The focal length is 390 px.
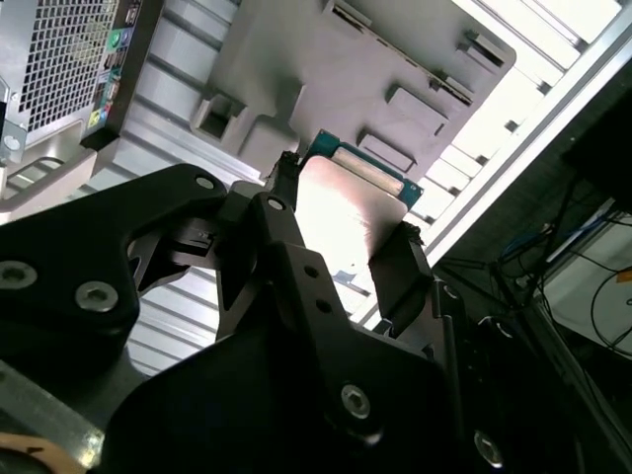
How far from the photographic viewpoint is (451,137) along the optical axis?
1.188 ft

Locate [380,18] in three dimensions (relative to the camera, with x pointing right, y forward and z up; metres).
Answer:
(0.053, 0.313, 0.175)

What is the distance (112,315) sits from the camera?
6.2cm

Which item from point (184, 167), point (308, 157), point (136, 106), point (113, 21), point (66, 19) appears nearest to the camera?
point (184, 167)

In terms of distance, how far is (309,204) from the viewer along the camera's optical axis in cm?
14.2

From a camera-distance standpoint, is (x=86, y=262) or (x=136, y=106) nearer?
(x=86, y=262)

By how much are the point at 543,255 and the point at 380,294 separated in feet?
4.022

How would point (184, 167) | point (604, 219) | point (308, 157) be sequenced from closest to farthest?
1. point (184, 167)
2. point (308, 157)
3. point (604, 219)

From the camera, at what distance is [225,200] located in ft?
0.357

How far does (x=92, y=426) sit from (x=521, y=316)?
1.240 meters

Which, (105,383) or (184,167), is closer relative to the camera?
(105,383)

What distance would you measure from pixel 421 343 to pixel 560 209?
1.361m

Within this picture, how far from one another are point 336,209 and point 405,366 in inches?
2.90

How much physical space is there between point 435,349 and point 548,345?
3.912 ft

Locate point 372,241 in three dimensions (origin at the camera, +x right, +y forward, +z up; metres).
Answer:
(0.023, 0.152, -0.002)

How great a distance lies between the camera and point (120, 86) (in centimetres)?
33.4

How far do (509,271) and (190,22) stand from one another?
4.355 feet

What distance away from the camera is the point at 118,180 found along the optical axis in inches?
15.91

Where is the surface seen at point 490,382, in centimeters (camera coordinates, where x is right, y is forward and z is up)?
(3.8, 8.3, -3.2)

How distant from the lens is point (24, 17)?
0.622 feet

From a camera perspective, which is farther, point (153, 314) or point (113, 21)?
point (153, 314)

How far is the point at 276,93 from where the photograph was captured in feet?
1.143

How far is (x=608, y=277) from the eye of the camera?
129.9 cm
